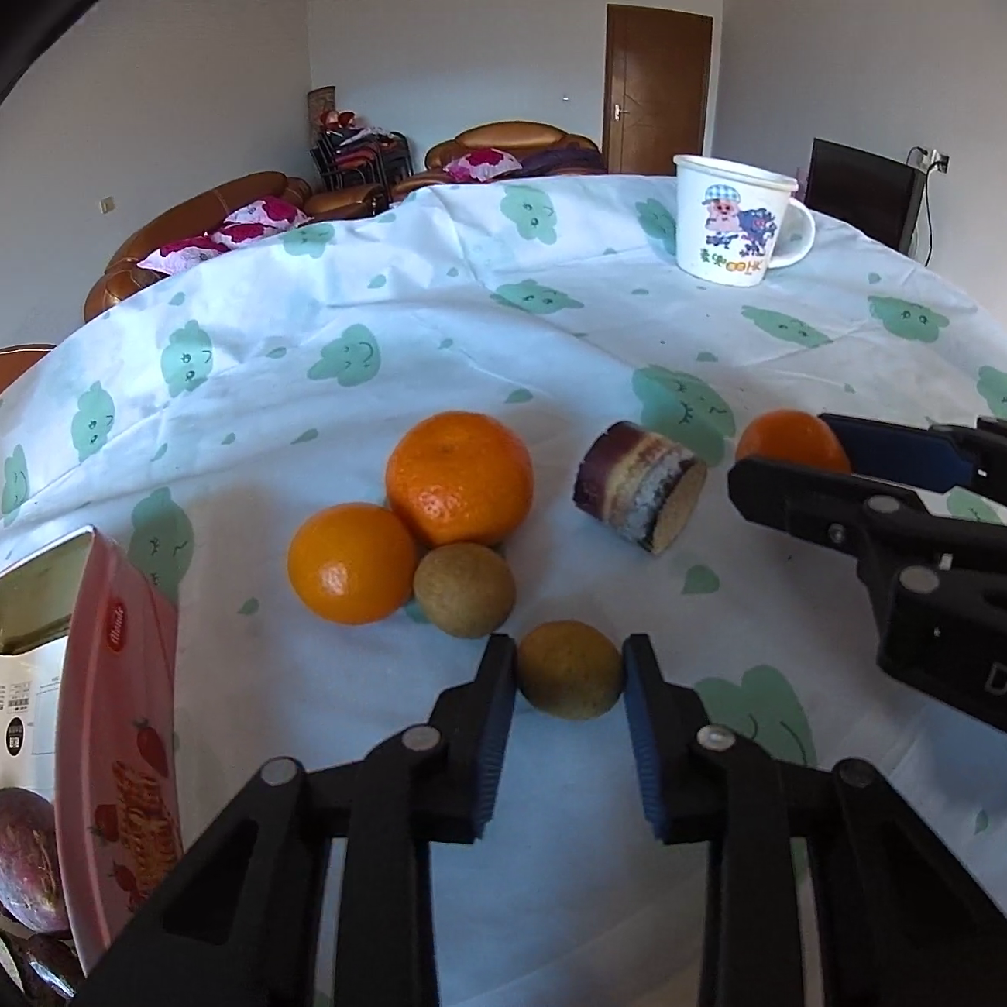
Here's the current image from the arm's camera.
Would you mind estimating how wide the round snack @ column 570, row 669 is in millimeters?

25

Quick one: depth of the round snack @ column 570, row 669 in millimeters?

105

